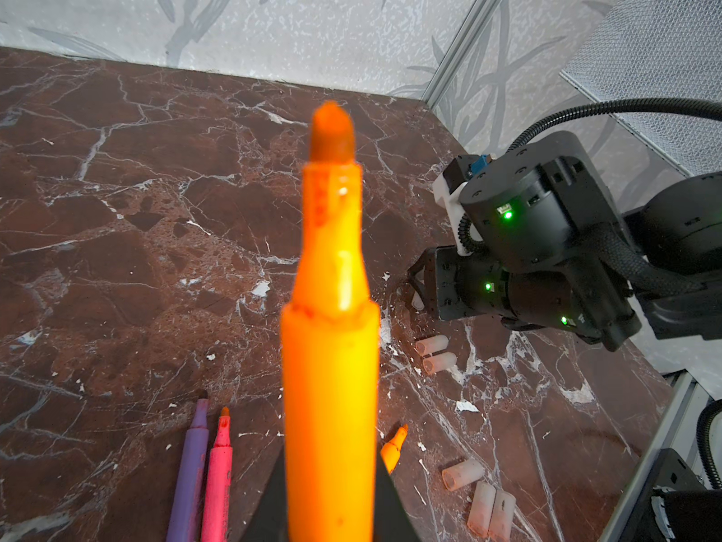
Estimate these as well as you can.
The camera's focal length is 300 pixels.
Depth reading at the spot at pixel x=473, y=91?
74.7 centimeters.
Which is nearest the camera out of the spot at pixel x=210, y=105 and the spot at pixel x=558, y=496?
The spot at pixel x=558, y=496 is nearer.
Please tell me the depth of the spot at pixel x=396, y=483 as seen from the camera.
Estimated at 25.1 centimeters.
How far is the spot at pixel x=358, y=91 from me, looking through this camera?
69.0 centimeters.
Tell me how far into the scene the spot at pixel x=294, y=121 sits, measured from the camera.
Depth: 48.2 centimeters.
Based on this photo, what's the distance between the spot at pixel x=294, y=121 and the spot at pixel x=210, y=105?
It's about 12.7 centimeters.
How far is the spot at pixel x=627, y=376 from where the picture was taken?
Roughly 49.2 centimeters from the viewpoint.
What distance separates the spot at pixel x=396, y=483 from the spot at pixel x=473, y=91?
I get 78.1 centimeters.
